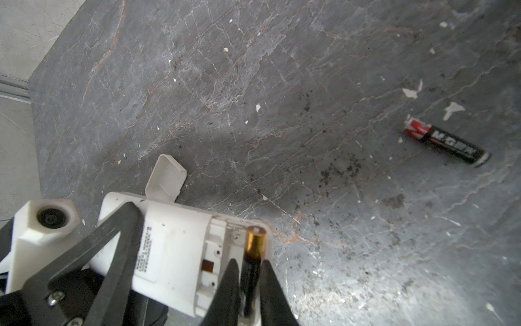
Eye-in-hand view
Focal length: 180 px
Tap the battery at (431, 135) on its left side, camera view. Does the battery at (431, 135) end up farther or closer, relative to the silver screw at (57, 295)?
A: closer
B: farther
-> B
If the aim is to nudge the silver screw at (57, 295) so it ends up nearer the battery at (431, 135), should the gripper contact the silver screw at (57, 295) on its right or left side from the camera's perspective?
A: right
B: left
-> B
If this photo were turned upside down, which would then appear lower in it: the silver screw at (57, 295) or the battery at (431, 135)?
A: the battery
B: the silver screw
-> A
